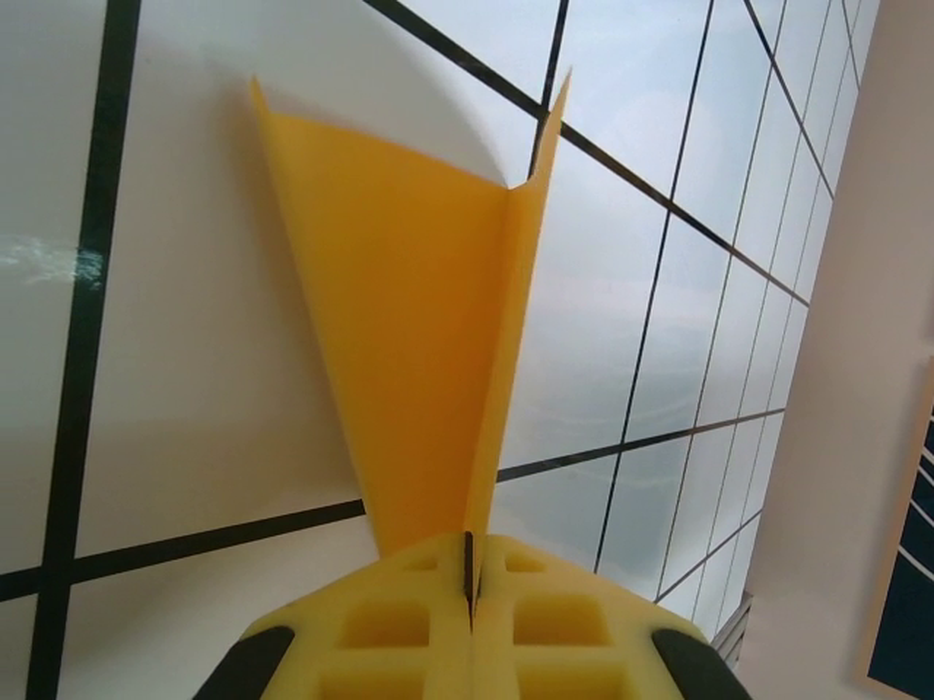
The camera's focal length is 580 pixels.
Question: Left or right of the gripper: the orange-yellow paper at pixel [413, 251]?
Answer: Looks like left.

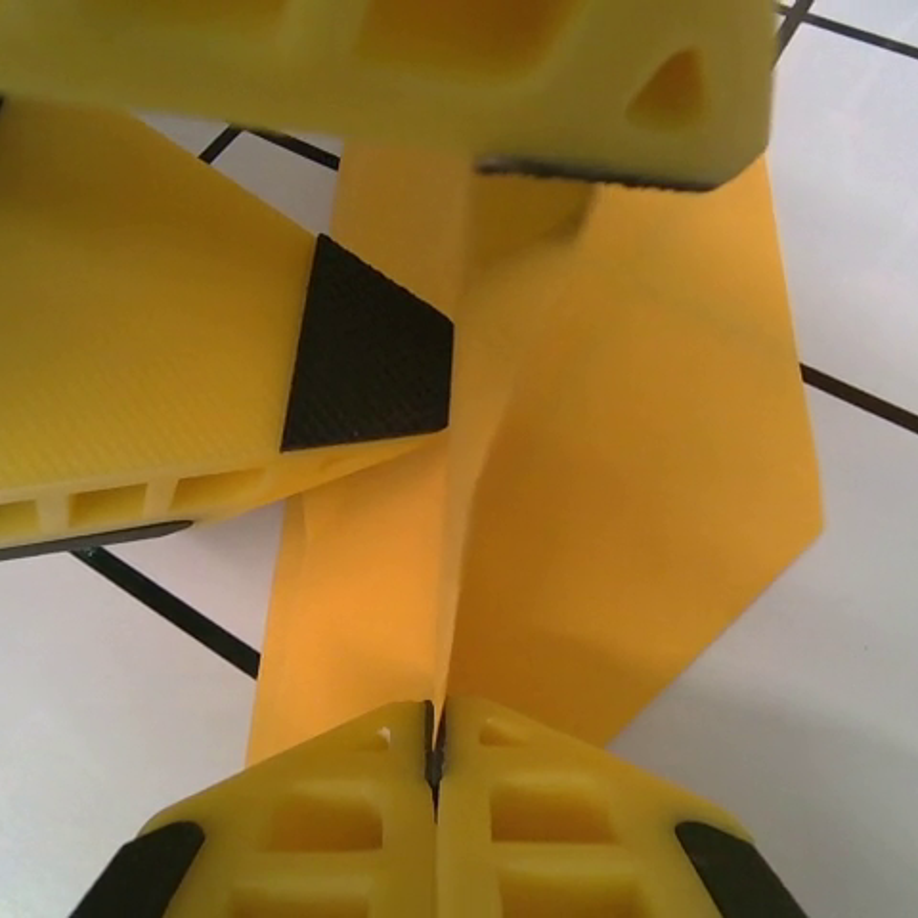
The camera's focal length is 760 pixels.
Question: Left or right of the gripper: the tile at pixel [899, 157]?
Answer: Looks like right.

